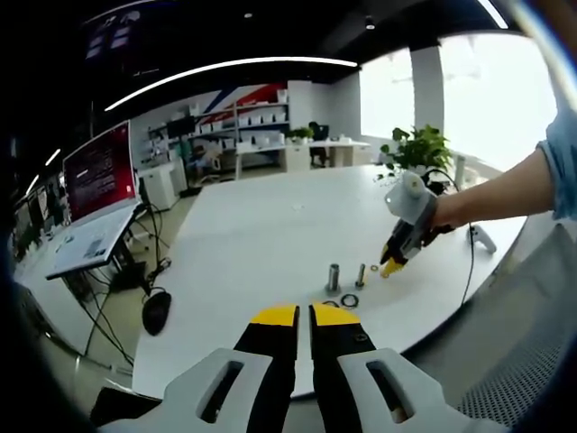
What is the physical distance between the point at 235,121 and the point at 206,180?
2117 millimetres

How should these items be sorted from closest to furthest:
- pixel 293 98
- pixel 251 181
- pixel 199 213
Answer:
pixel 199 213 < pixel 251 181 < pixel 293 98

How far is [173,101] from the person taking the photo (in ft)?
13.61

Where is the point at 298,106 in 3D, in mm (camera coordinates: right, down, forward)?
(-64, -3500, 5171)

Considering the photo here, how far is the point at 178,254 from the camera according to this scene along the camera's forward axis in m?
0.48

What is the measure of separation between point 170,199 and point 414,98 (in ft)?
15.41

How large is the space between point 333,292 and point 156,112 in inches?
277.25

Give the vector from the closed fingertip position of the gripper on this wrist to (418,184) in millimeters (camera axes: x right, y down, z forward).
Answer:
(180, -104, 120)

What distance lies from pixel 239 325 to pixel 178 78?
6.20 metres

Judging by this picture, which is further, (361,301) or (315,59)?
(315,59)

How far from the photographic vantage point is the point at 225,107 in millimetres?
4794

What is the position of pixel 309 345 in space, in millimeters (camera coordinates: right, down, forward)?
(14, 200, 256)

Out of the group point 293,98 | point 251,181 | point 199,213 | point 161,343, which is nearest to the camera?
point 161,343

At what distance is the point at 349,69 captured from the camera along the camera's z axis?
3880 millimetres

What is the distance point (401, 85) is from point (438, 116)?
3.797 ft

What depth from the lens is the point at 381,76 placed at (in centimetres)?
288.2

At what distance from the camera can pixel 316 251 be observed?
483 millimetres

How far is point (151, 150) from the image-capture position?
430.1 cm

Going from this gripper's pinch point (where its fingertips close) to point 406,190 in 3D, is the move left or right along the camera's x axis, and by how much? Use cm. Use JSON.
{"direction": "right", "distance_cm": 16.0}

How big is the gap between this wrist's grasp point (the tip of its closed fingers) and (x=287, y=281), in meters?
0.28

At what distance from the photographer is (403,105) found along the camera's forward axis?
2612 millimetres

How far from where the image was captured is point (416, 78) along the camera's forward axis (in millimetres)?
1960

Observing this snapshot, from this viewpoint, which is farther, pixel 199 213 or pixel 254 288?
pixel 199 213

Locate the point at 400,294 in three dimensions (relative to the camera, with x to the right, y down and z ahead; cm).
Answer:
(20.2, 15.1, 32.9)

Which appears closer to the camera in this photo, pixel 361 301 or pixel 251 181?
pixel 361 301

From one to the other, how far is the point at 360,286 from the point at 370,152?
12.229 feet

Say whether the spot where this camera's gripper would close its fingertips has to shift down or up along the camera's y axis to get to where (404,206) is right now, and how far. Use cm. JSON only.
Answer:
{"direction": "up", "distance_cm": 7.2}
